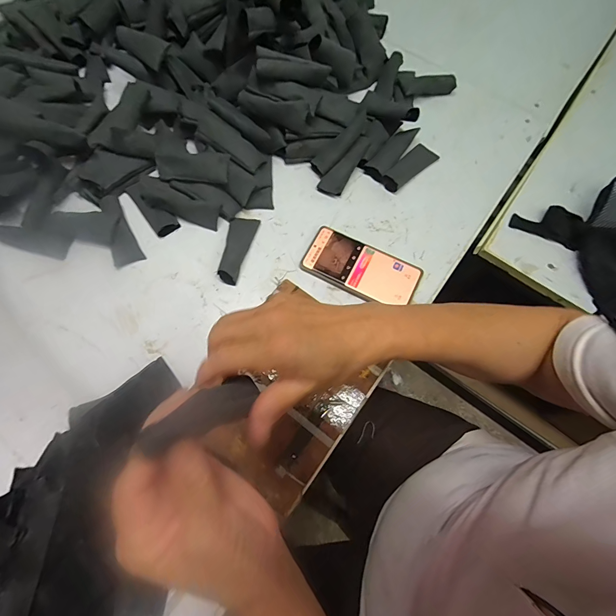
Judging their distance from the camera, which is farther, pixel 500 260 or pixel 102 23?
pixel 102 23

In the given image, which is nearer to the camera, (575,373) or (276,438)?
(575,373)

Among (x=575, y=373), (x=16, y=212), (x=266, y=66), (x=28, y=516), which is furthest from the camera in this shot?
(x=16, y=212)

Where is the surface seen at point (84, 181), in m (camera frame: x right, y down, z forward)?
(-0.322, -0.183, 0.482)

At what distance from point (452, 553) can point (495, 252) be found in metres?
0.383

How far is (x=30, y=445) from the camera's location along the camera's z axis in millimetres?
398

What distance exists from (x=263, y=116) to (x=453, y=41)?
0.630 m

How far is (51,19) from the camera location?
572mm

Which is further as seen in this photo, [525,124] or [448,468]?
[525,124]

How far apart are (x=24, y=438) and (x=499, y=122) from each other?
0.817 metres

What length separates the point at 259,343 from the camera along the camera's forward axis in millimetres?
209

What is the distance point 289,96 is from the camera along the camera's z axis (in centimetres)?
47.4

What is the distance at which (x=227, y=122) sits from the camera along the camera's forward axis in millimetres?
497

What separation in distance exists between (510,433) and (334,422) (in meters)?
1.004

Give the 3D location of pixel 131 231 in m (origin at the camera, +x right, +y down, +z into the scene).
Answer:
(-0.262, -0.114, 0.494)

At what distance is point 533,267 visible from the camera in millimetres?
479

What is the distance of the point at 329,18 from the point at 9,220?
585 mm

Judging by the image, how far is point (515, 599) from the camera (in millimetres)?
206

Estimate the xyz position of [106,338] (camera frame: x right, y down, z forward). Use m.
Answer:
(-0.267, 0.041, 0.441)

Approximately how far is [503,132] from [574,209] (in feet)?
0.579

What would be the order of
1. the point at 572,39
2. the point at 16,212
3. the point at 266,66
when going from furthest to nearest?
the point at 572,39, the point at 16,212, the point at 266,66

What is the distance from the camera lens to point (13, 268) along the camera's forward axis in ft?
1.547

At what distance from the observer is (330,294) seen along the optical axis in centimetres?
46.9
